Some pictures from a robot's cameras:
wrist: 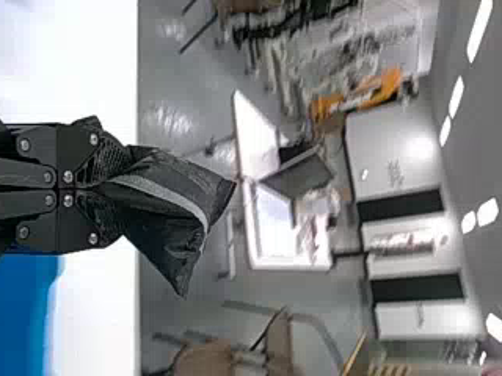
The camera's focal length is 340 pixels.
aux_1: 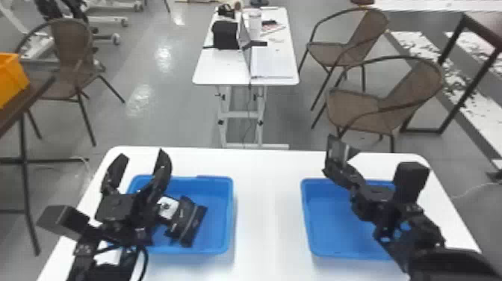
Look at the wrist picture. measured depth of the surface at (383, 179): 7.50 metres
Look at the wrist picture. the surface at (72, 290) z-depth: 0.39 metres
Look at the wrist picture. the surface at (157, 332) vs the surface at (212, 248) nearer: the surface at (157, 332)
